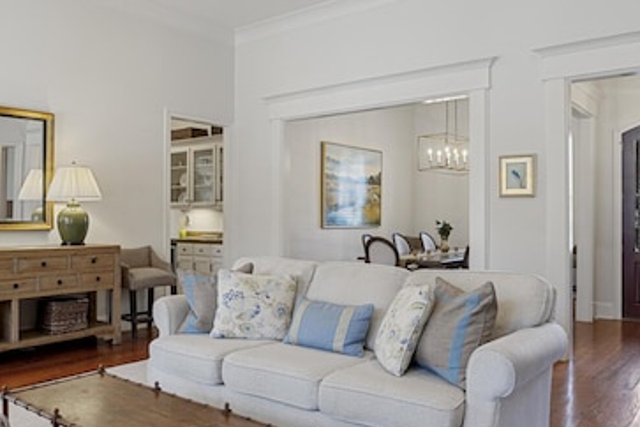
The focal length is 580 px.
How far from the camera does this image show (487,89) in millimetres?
4924

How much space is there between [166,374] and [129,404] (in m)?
0.93

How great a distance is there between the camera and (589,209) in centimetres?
669

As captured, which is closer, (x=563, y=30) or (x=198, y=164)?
(x=563, y=30)

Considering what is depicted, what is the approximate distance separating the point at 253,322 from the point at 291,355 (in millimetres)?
454

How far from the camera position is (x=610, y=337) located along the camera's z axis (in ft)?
18.4

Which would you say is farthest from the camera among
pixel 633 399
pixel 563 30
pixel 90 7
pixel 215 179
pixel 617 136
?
pixel 215 179

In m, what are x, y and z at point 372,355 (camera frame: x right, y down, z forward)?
(0.27, 0.72, 2.93)

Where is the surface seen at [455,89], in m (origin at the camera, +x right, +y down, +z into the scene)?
(1.16, -1.05, 5.08)

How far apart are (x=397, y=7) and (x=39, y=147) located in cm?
338

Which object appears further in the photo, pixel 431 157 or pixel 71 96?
pixel 431 157

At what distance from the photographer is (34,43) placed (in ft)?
16.5

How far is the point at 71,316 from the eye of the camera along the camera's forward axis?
4871 mm

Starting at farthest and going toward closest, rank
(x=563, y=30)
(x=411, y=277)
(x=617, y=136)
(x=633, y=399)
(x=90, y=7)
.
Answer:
1. (x=617, y=136)
2. (x=90, y=7)
3. (x=563, y=30)
4. (x=633, y=399)
5. (x=411, y=277)

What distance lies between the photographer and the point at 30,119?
4997mm

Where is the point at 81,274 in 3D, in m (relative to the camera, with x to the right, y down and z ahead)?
(-1.99, 0.52, 4.88)

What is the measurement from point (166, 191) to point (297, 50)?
199 cm

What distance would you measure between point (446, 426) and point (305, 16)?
15.8 feet

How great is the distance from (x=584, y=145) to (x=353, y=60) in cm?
294

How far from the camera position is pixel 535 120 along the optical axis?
4680mm

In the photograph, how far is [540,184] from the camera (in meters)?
4.63

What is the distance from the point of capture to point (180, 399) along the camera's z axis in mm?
2427

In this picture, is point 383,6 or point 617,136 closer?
point 383,6
